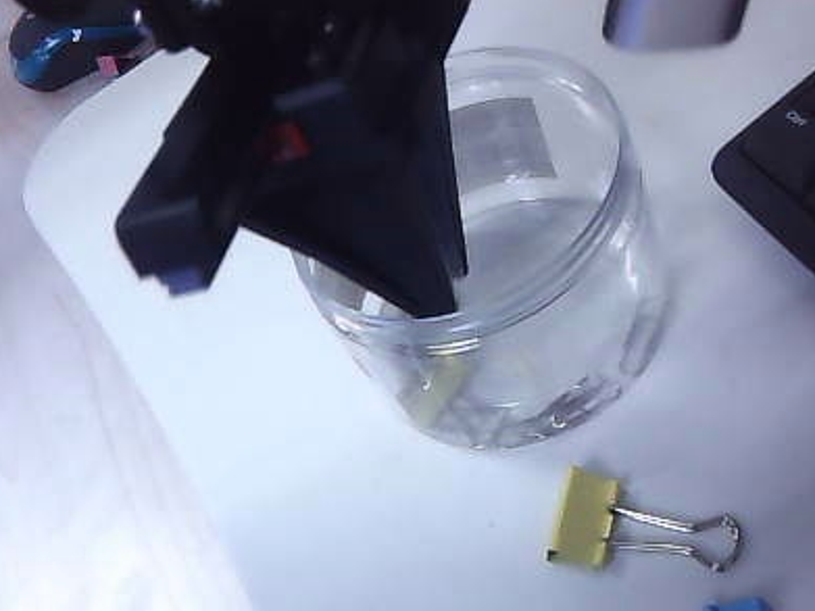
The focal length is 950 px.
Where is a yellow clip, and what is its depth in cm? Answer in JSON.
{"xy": [586, 514], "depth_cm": 25.9}
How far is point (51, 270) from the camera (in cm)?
49.9
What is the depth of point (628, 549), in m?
0.258
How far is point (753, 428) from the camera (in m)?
0.262
